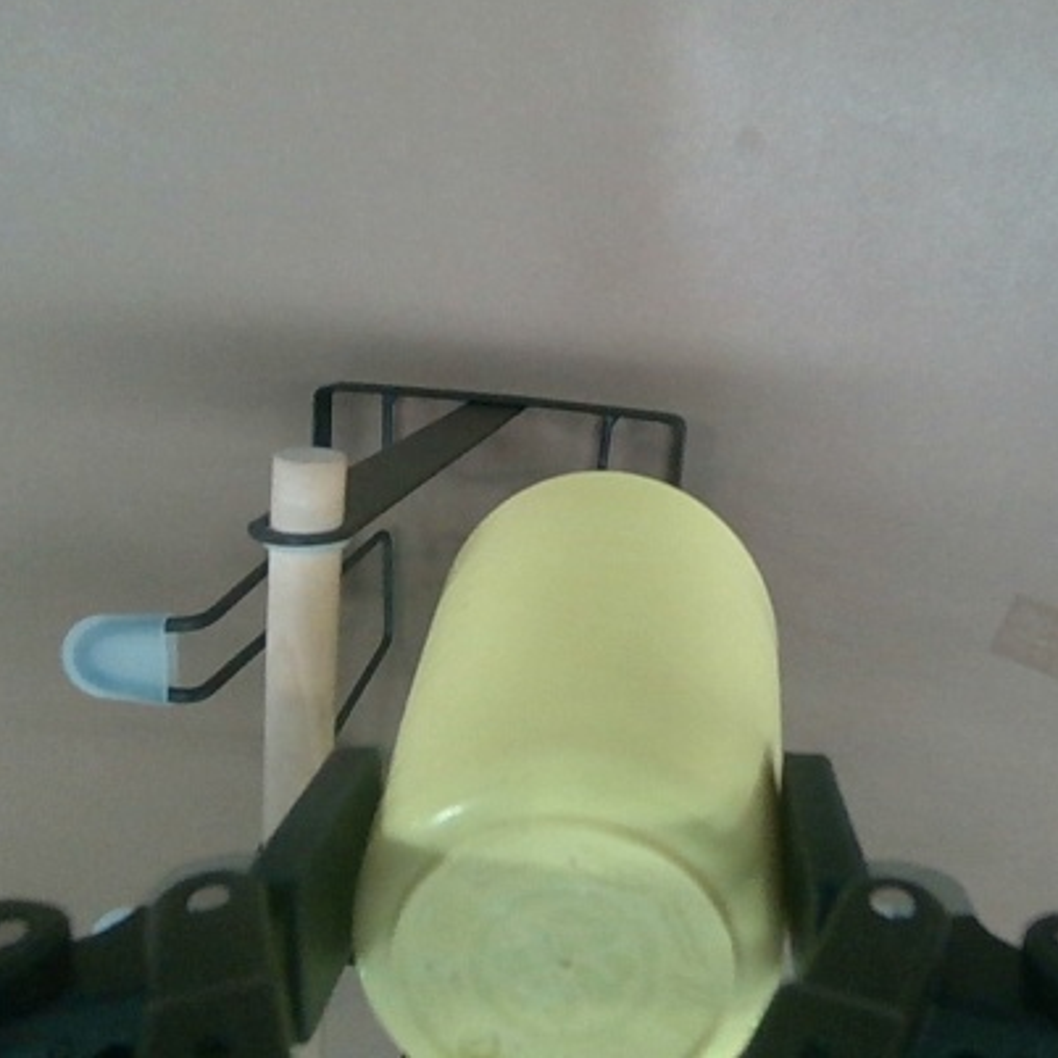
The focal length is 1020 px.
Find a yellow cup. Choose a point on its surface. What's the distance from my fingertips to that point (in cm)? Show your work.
Where the fingertips would meet: at (587, 801), depth ≈ 16.4 cm
Yellow cup: at (569, 898), depth ≈ 12.1 cm
Ahead = object depth - fingertip depth = 12.1 - 16.4 = -4.3 cm
Right of the fingertips ≈ 0.1 cm
Down from the fingertips ≈ -0.4 cm
Total distance = √(ahead² + right² + down²) = √((-4.3)² + 0.1² + (-0.4)²) = 4.3 cm
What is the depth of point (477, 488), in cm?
36.7
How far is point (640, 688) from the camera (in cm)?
13.9
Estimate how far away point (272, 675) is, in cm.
19.5
